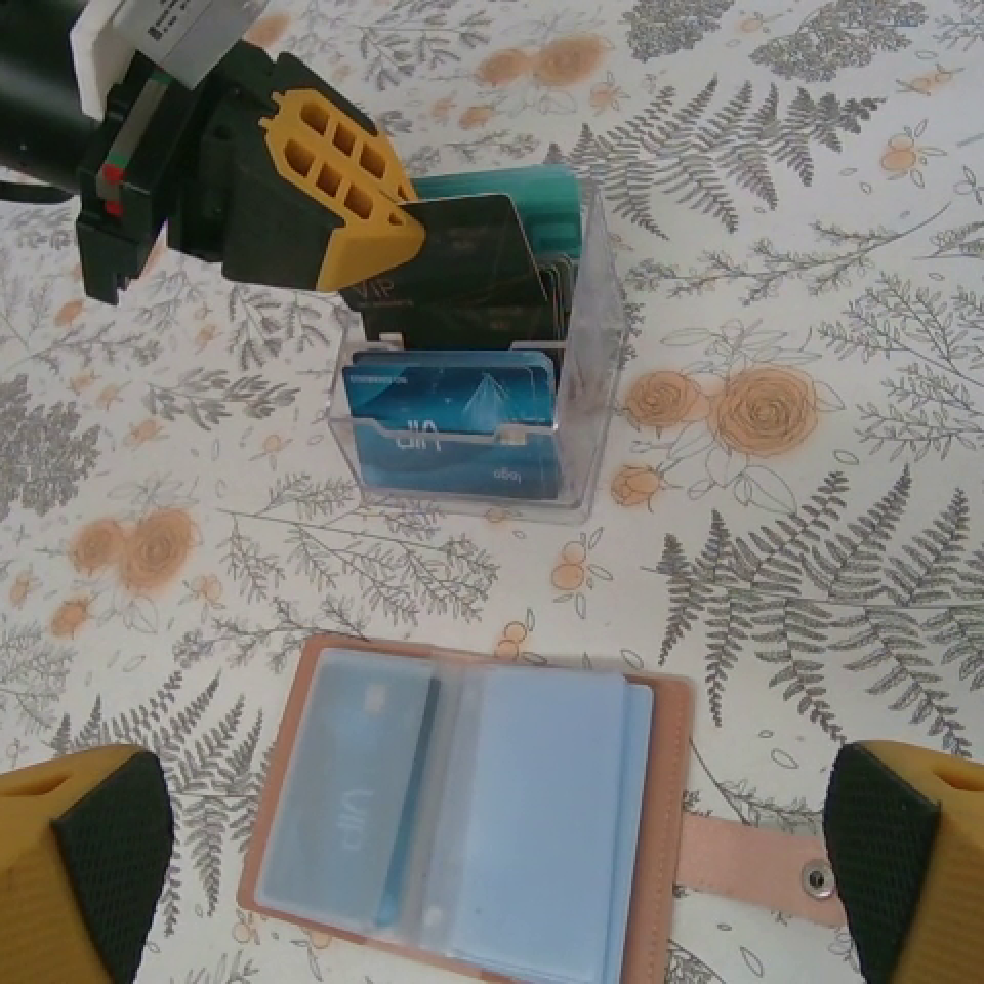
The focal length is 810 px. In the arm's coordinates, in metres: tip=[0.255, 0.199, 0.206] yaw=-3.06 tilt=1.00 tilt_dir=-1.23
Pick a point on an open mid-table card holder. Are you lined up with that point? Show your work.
Open mid-table card holder: at (667, 810)
Where the gripper would land if lowered vertically: (729, 869)
Gap right in the image ≈ -0.018 m
Gap up in the image ≈ 0.018 m
Image right, in the arm's axes = (cos(yaw), sin(yaw)) = (cos(-3.06), sin(-3.06)) = (-0.997, -0.082)
Image up, in the arm's axes = (-sin(yaw), cos(yaw)) = (0.082, -0.997)
Move = gap right × image right + gap up × image up = -0.018 × (-0.997, -0.082) + 0.018 × (0.082, -0.997) = (0.019, -0.016) m
Target = tip + move = (0.255, 0.199) + (0.019, -0.016) = (0.274, 0.183) m
Length of the move = √(0.019² + (-0.016)²) = 0.025 m
Lined up (within 0.02 m)? 0.025 ≥ 0.02, so no
